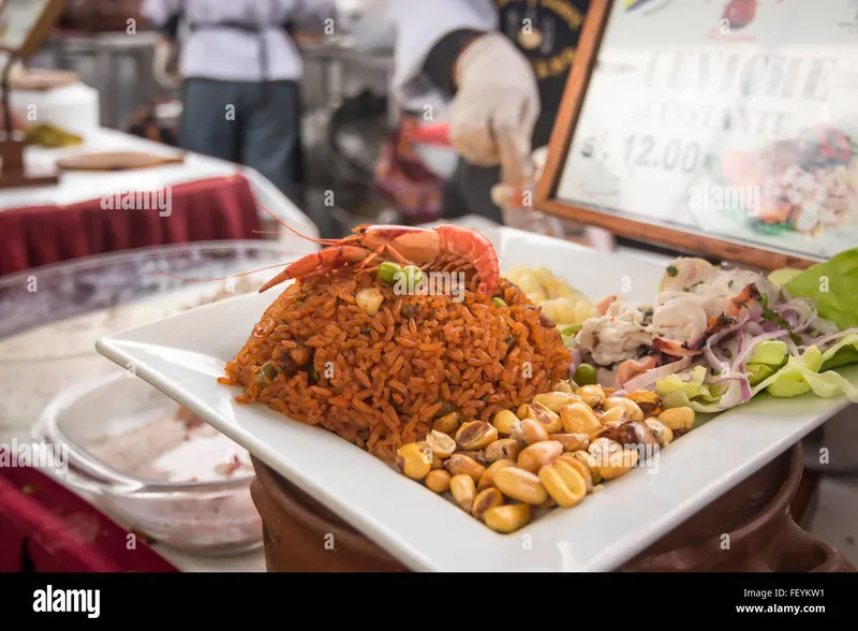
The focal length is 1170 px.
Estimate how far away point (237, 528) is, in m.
0.452
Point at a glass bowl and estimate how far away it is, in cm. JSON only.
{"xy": [152, 466], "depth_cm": 48.0}
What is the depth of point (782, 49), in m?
0.516
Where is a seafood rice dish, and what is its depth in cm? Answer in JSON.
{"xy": [397, 339], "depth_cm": 43.0}
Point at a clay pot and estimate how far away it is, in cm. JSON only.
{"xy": [684, 547], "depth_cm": 37.8}
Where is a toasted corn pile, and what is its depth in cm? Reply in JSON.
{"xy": [542, 452], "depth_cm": 39.5}
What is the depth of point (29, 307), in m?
0.638
